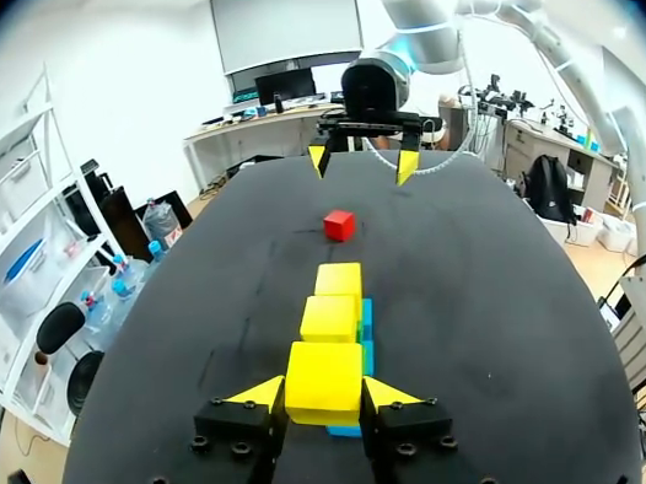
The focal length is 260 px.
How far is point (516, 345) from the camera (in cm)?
20.2
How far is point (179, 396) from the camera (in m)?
0.215
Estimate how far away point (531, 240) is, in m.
0.308
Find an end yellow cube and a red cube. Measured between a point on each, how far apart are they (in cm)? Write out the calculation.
End yellow cube: pixel (337, 279), depth: about 17.6 cm
Red cube: pixel (339, 224), depth: about 33.8 cm
Difference in the image plane: about 7.6 cm
Depth difference = 33.8 - 17.6 = 16.2 cm
Distance = sqrt(difference in the image plane^2 + depth difference^2) = sqrt(7.6^2 + 16.2^2) = 17.9 cm
